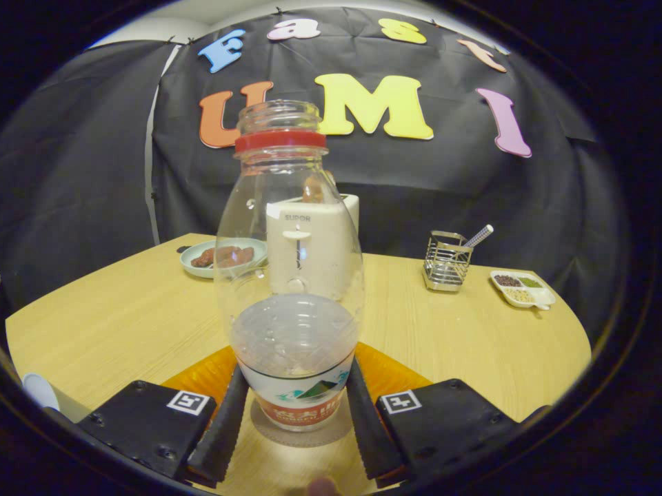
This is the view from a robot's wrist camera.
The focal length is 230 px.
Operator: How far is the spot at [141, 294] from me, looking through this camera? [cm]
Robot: ~32.1 centimeters
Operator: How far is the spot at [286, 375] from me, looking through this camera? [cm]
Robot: ~8.1 centimeters
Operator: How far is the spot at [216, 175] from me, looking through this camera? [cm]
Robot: ~69.0 centimeters
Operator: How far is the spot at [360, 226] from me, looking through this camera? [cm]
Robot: ~60.2 centimeters
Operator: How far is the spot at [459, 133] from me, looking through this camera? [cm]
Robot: ~47.2 centimeters
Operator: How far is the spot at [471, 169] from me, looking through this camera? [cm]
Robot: ~48.9 centimeters
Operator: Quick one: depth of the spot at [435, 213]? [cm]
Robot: ~54.6 centimeters
